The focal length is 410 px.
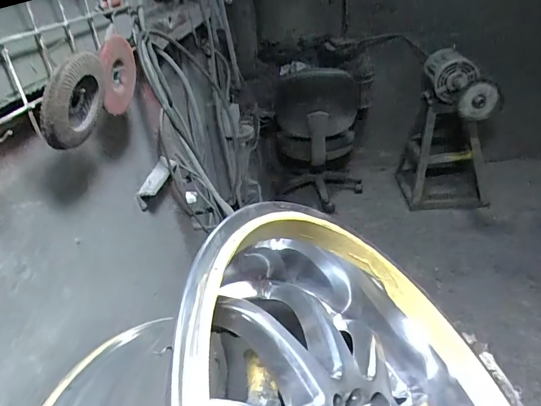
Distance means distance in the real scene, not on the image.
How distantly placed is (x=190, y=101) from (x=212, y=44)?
0.173 meters

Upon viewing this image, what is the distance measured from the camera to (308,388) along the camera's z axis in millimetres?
346

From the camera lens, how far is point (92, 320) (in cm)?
53.2

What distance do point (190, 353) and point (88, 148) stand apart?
39.5 cm

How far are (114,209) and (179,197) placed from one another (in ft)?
0.631

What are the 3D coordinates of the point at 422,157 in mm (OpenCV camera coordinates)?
(741, -224, 1974)

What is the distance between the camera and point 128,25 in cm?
57.1

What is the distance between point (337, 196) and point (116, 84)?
5.683 feet

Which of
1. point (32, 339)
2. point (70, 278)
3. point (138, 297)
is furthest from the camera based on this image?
point (138, 297)

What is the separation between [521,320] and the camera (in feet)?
4.732

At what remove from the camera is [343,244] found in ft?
1.610

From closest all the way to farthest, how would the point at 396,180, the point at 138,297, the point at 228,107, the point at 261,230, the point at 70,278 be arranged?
the point at 261,230
the point at 70,278
the point at 138,297
the point at 228,107
the point at 396,180

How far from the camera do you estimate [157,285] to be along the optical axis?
72.8 centimetres

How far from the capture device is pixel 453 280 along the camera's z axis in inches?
63.30

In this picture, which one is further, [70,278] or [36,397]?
[70,278]

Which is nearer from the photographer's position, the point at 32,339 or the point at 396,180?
the point at 32,339

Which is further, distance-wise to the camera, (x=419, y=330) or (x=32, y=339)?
(x=419, y=330)

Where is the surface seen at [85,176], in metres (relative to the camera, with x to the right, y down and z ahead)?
(-0.245, -0.035, 0.535)

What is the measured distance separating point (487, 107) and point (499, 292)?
0.720 m

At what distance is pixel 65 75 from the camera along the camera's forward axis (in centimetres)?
37.2

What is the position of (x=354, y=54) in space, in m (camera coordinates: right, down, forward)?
(0.351, -0.617, 1.684)

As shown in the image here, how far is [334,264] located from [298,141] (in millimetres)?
1392

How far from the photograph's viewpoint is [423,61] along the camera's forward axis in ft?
6.065
